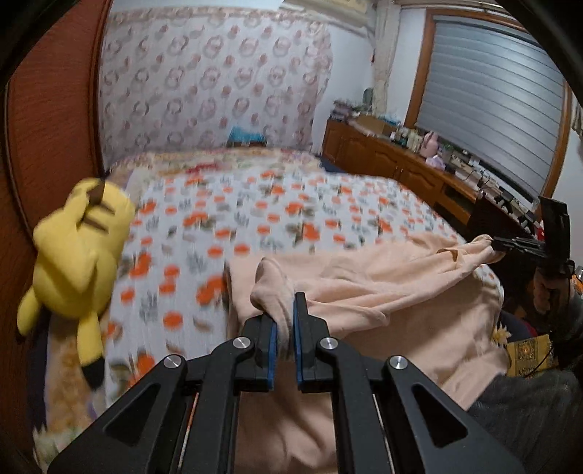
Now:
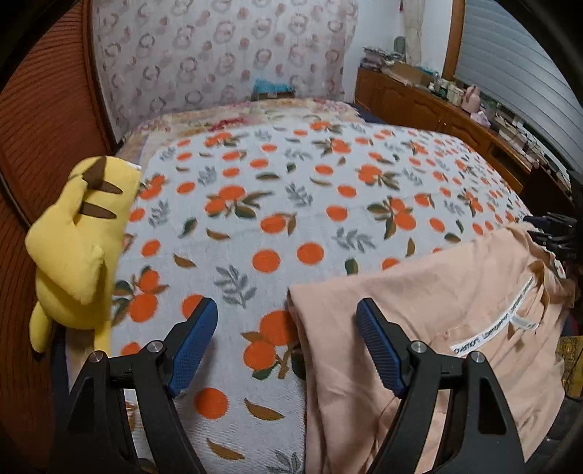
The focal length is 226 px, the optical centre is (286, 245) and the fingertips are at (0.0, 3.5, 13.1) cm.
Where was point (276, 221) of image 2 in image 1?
[224, 232]
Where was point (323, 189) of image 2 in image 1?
[257, 216]
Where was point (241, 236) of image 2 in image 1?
[202, 238]
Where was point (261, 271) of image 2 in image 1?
[212, 257]
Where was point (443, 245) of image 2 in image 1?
[340, 250]
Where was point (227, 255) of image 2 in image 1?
[193, 247]
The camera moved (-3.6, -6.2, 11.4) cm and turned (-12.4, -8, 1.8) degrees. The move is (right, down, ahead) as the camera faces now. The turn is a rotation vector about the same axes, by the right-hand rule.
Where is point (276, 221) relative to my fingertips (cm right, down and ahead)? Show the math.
In image 1: (224, 232)
Lens distortion: small
Corrected for the turn = (224, 232) rotated by (12.4, 8, -1.8) degrees = (254, 184)
Disparity in y = 184 - 221 = -37 px
Pixels from centre = 184 - 245 = -61 px
Depth = (focal length * move down - pixels from centre * move ahead) / disparity = (226 * (-6.2) - (-61) * 11.4) / (-37) = (-1401.2 - (-695.4)) / (-37) = -705.8 / (-37) = 19.1 cm
Right of the camera = (x - centre x) * depth / focal length = (276 - 286) * 19.1 / 226 = -0.8 cm
Down from the camera = (y - centre y) * depth / focal length = (221 - 245) * 19.1 / 226 = -2.0 cm
From the fingertips = (right, down, depth) - fingertips = (-0.8, -2.0, 19.1) - (0.0, 3.5, 13.1) = (-0.8, -5.5, 6.0) cm
Between the fingers? no
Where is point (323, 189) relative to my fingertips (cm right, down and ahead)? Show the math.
In image 1: (257, 216)
Lens distortion: small
Corrected for the turn = (257, 216) rotated by (12.4, 8, -1.8) degrees = (286, 165)
Disparity in x = 286 - 323 = -37 px
Pixels from centre = 286 - 286 = 0 px
Depth = (focal length * move right - pixels from centre * move ahead) / disparity = (226 * (-3.6) - 0 * 11.4) / (-37) = (-813.6 - 0) / (-37) = -813.6 / (-37) = 22.0 cm
Right of the camera: about 3.7 cm
Down from the camera: about -5.6 cm
From the fingertips = (right, down, depth) - fingertips = (3.7, -5.6, 22.0) - (0.0, 3.5, 13.1) = (3.7, -9.1, 8.9) cm
Between the fingers? no
